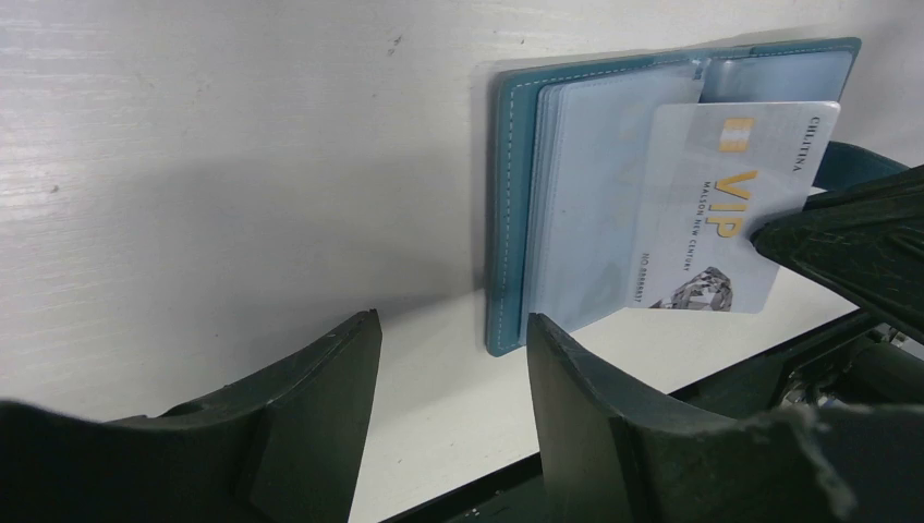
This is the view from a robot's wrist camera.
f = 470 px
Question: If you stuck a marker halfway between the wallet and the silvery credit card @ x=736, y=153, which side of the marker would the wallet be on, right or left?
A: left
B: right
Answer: A

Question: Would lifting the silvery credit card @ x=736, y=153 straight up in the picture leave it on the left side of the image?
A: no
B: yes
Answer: A

